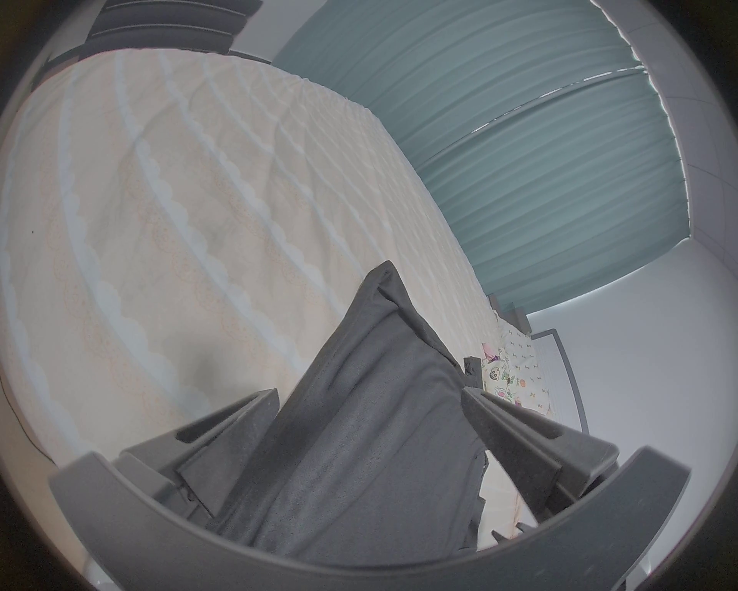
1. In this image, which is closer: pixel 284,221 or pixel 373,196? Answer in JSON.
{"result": "pixel 284,221"}
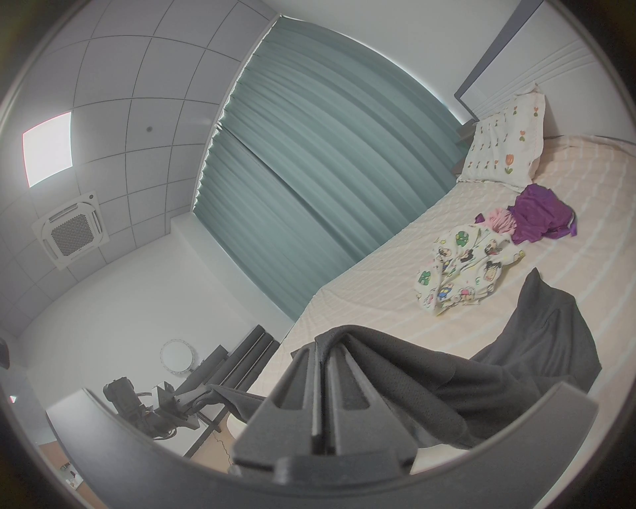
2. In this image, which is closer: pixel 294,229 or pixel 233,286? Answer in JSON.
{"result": "pixel 294,229"}
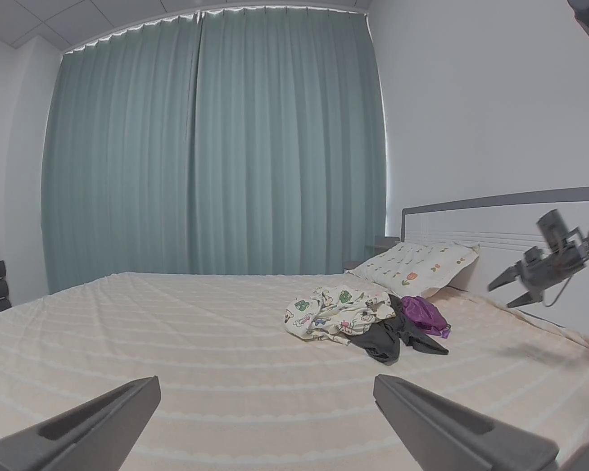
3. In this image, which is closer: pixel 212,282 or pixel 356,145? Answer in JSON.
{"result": "pixel 212,282"}
